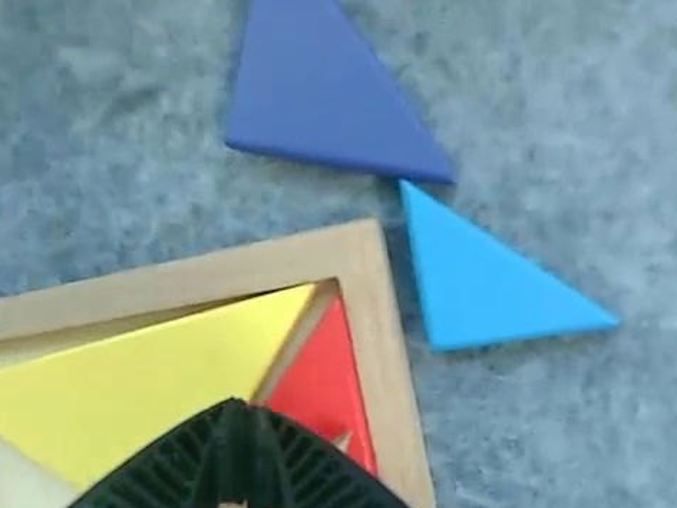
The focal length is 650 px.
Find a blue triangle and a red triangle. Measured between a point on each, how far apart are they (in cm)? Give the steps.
Blue triangle: pixel (484, 296), depth ≈ 12.1 cm
Red triangle: pixel (319, 393), depth ≈ 13.1 cm
Offset in the image plane ≈ 3.6 cm
Depth offset = 13.1 - 12.1 = 1.0 cm
Straight-line distance = sqrt(offset in the image plane^2 + depth offset^2) = sqrt(3.6^2 + 1.0^2) = 3.7 cm
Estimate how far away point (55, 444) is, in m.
0.148
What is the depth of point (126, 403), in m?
0.142
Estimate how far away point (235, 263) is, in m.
0.133
